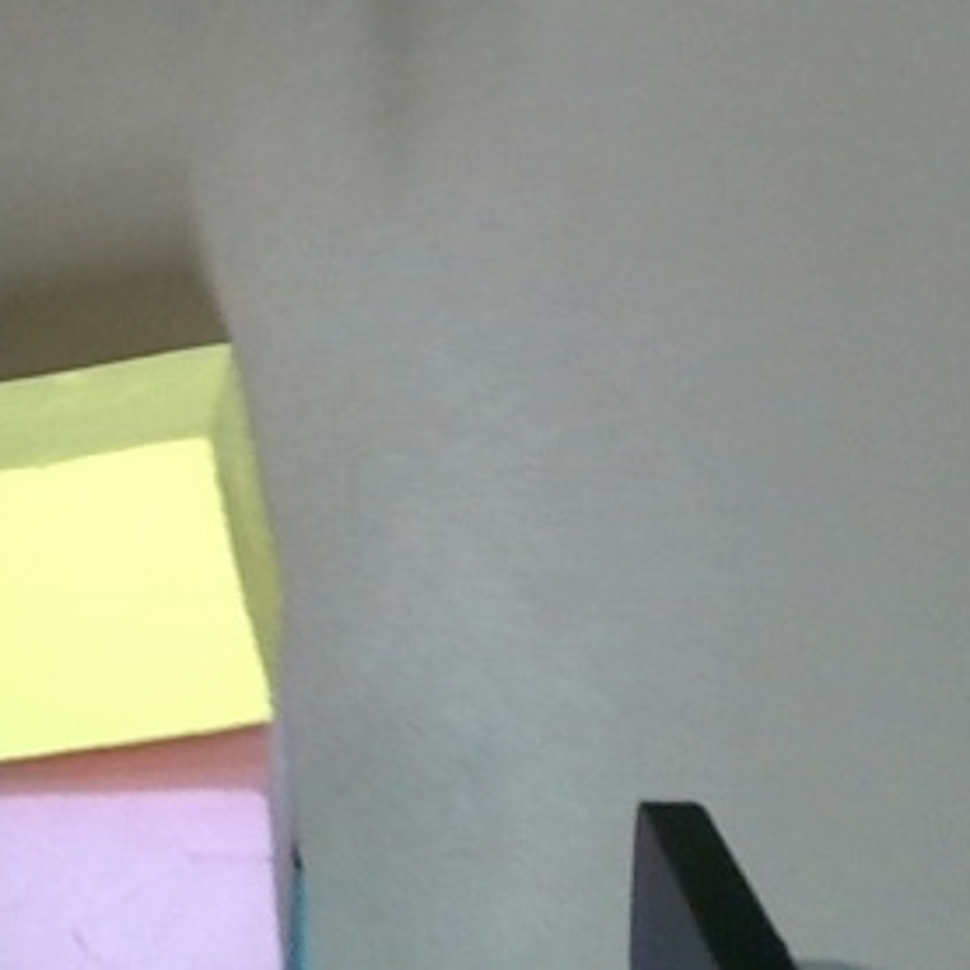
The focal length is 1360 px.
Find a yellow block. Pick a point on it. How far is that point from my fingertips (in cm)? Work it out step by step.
Where the fingertips would meet: at (237, 871), depth ≈ 16.4 cm
Yellow block: at (82, 534), depth ≈ 23.7 cm
Forward = object depth − fingertip depth = 23.7 − 16.4 = 7.3 cm
Right of the fingertips ≈ -3.2 cm
Down from the fingertips ≈ -3.2 cm
Total distance = √(forward² + right² + down²) = √(7.3² + (-3.2)² + (-3.2)²) = 8.6 cm
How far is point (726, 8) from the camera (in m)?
0.273
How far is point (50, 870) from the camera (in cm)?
24.2
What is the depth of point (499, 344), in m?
0.294
